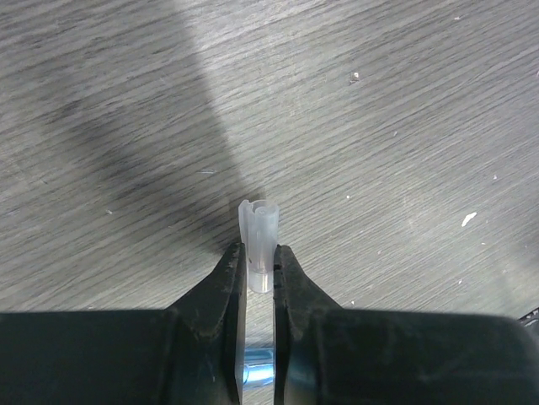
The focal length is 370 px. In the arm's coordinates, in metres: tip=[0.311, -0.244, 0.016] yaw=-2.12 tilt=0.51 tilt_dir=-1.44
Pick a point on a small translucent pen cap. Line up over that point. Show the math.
Small translucent pen cap: at (258, 213)
Where the gripper would land: (254, 244)
Gap right in the picture ~ 0.001 m
Gap up in the picture ~ 0.018 m
Picture right, in the arm's axes = (cos(yaw), sin(yaw)) = (cos(-2.12), sin(-2.12)) = (-0.522, -0.853)
Picture up, in the arm's axes = (-sin(yaw), cos(yaw)) = (0.853, -0.522)
Move = gap right * picture right + gap up * picture up = 0.001 * (-0.522, -0.853) + 0.018 * (0.853, -0.522) = (0.015, -0.010) m
Target = tip + move = (0.311, -0.244) + (0.015, -0.010) = (0.326, -0.254) m
Length of the move = sqrt(0.015**2 + (-0.010)**2) = 0.018 m
Lined up before moving (within 0.02 m)? 0.018 < 0.02, so yes
